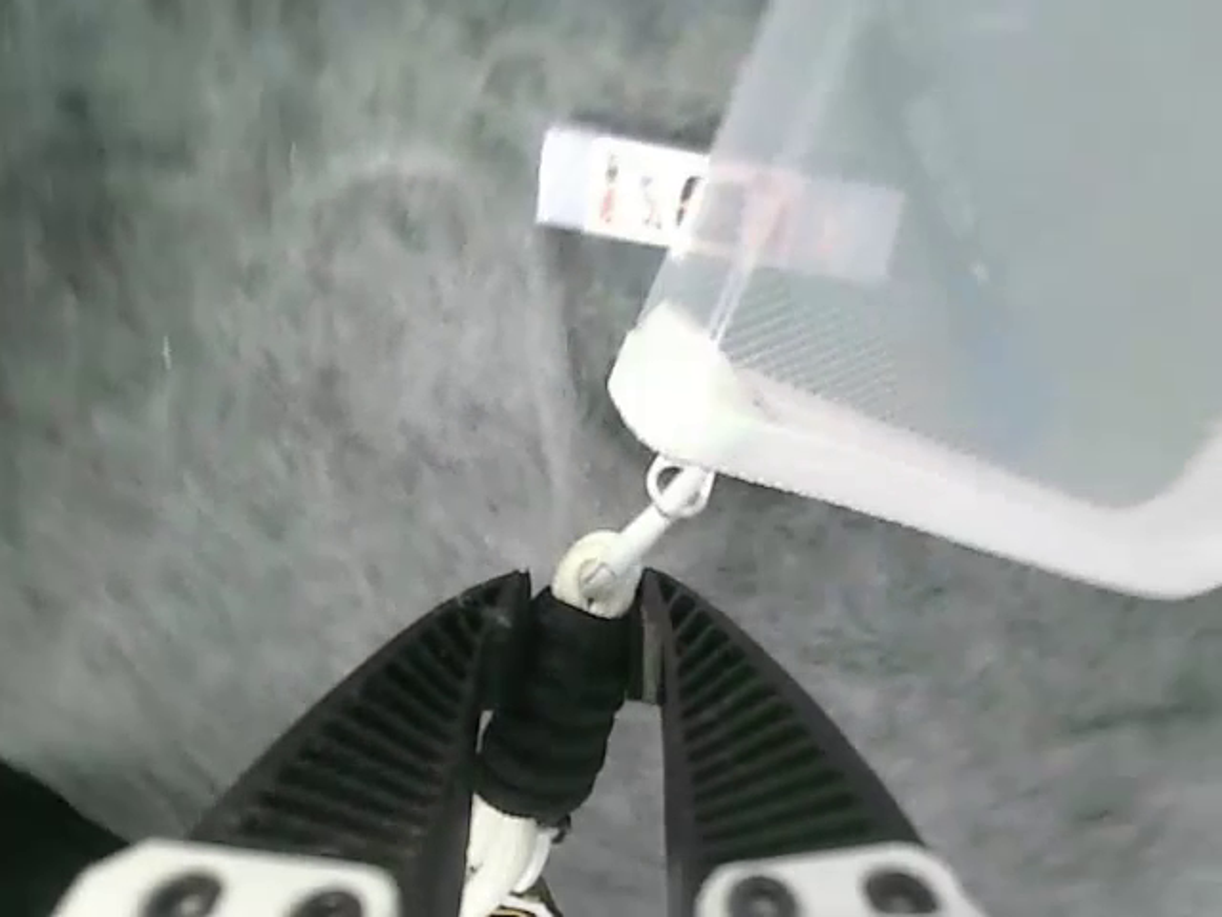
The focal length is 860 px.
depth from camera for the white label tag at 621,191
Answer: 15 centimeters
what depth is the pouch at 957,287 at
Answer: 16 centimeters
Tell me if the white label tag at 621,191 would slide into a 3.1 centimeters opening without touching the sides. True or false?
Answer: true
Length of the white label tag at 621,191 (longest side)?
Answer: 7 centimeters
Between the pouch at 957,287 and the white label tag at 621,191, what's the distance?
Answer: 7 centimeters
